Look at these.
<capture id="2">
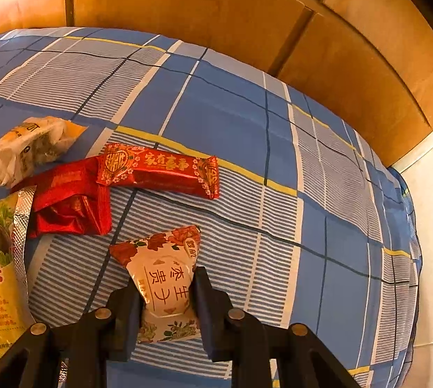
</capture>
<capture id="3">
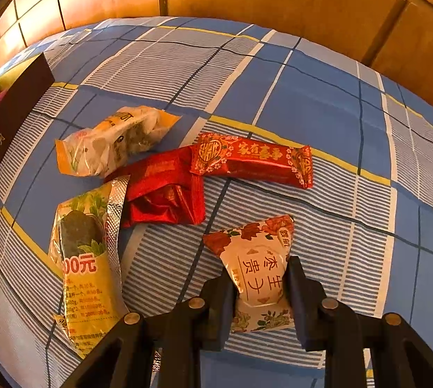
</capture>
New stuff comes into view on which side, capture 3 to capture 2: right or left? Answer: right
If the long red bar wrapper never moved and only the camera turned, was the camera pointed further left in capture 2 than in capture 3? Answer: no
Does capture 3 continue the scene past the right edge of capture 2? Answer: no
